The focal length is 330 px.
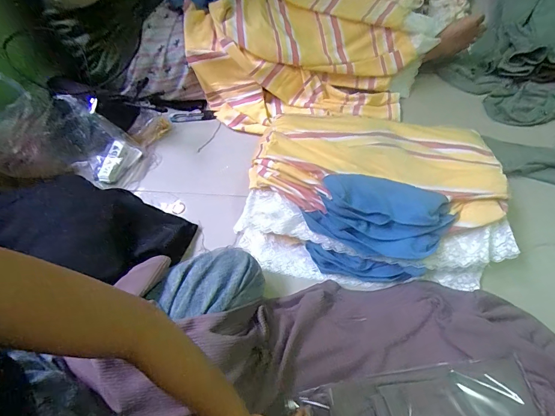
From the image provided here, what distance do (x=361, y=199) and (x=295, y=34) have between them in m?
0.494

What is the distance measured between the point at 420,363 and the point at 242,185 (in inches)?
18.50

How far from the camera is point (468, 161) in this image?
554 millimetres

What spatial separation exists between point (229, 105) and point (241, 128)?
0.220ft

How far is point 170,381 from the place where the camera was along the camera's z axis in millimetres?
327

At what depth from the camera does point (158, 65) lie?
0.785 meters

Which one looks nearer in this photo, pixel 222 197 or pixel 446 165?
pixel 446 165

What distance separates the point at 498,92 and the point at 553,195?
0.315 m

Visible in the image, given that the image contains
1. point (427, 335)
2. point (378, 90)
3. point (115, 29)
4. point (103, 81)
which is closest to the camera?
point (427, 335)

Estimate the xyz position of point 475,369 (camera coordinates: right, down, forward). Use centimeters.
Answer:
(29.3, 23.9, 47.6)

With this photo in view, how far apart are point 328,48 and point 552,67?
0.541m

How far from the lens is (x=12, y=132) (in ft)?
2.161

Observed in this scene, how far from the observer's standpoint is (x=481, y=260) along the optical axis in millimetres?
533

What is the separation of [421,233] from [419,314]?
139 millimetres

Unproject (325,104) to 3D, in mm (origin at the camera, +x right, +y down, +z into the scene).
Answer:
(121, -255, 833)

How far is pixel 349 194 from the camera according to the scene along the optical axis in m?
0.522

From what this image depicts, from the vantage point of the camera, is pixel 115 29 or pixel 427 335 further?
pixel 115 29

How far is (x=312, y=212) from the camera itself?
1.818 feet

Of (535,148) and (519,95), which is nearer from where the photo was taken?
(535,148)

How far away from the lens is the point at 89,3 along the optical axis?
24.70 inches

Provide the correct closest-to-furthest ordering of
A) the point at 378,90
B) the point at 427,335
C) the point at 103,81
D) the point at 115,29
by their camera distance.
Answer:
the point at 427,335 → the point at 115,29 → the point at 103,81 → the point at 378,90

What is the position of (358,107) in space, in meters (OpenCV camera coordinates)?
(0.202, -0.246, 0.825)

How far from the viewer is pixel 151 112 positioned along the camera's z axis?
0.765 m
